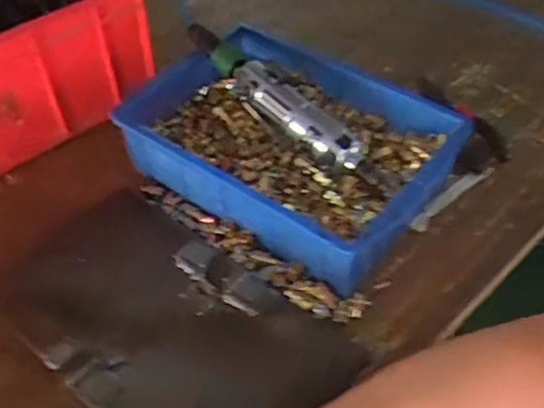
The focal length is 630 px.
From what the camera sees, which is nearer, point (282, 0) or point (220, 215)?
point (220, 215)

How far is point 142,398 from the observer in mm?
477

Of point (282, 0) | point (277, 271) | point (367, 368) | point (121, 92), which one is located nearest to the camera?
point (367, 368)

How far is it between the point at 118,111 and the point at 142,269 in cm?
16.2

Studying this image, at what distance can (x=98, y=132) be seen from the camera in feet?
2.247

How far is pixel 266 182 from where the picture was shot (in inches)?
24.20

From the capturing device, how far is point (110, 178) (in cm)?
66.1

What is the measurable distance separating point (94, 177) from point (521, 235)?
0.441 m

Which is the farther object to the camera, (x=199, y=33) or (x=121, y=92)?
(x=121, y=92)

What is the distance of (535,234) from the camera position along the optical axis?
619mm

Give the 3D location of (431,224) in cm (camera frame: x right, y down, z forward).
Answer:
(15.3, 2.0, 60.6)

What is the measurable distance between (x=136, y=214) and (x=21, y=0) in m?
0.370

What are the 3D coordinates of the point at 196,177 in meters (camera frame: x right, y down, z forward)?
(-0.071, -0.025, 0.587)

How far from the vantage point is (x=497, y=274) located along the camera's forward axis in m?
0.590

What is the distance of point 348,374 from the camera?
0.509m

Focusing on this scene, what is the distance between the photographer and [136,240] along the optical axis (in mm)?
590

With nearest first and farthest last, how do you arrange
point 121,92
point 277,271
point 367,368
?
point 367,368 < point 277,271 < point 121,92

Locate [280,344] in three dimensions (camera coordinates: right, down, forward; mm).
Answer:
(7, 118, 520)

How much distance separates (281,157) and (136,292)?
19.4cm

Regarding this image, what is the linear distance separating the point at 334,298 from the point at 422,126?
20.6 centimetres

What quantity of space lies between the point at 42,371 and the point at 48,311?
5.9 cm

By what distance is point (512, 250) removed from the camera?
0.606m

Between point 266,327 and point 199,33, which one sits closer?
point 266,327
